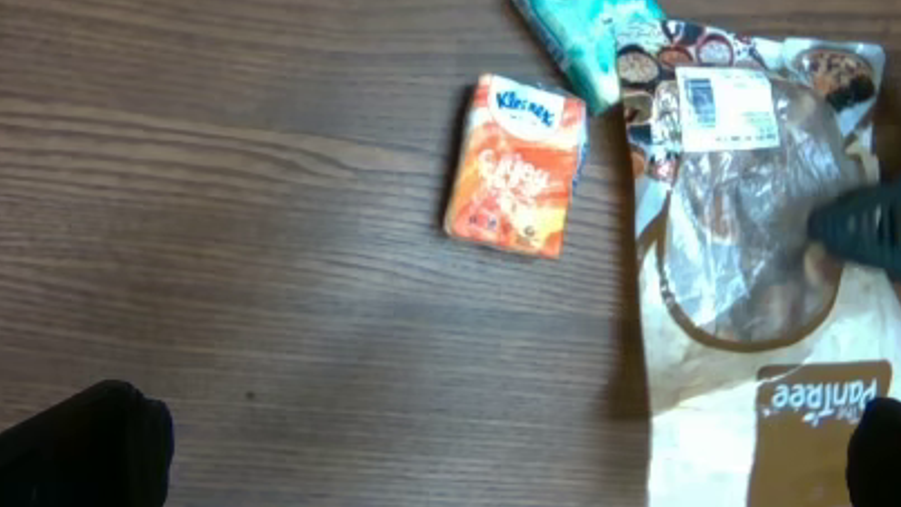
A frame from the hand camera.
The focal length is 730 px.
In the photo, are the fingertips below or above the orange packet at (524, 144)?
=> below
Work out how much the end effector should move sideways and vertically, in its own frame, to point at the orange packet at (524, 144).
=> right: 0.009 meters, down: 0.057 meters
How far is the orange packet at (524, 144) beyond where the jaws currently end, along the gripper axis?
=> 0.221 meters
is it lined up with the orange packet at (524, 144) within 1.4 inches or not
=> no
